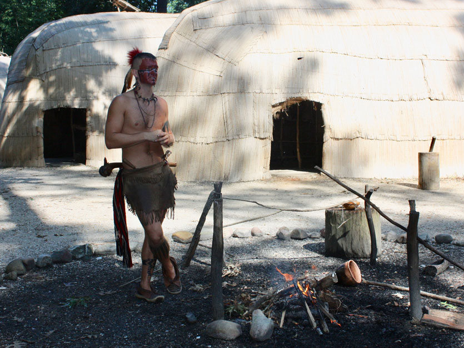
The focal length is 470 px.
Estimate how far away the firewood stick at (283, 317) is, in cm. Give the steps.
Opposite edges: (284, 309), (280, 328)
Actual span ≈ 13.0 cm
Apparent span = sqrt((284 - 280)^2 + (328 - 309)^2) = 19 px
Depth = focal length * actual span / apparent span = 470 * 13.0 / 19 = 321.6 cm
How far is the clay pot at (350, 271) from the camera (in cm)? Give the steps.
Opposite edges: (335, 272), (360, 272)
Actual span ≈ 21.0 cm
Apparent span = 360 - 335 = 25 px
Depth = focal length * actual span / apparent span = 470 * 21.0 / 25 = 394.8 cm
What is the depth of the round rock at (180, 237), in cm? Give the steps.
Opposite edges: (171, 236), (192, 236)
Actual span ≈ 24.2 cm
Apparent span = 192 - 171 = 21 px
Depth = focal length * actual span / apparent span = 470 * 24.2 / 21 = 541.6 cm
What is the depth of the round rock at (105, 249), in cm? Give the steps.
Opposite edges: (93, 249), (115, 248)
Actual span ≈ 23.1 cm
Apparent span = sqrt((115 - 93)^2 + (249 - 248)^2) = 22 px
Depth = focal length * actual span / apparent span = 470 * 23.1 / 22 = 493.5 cm
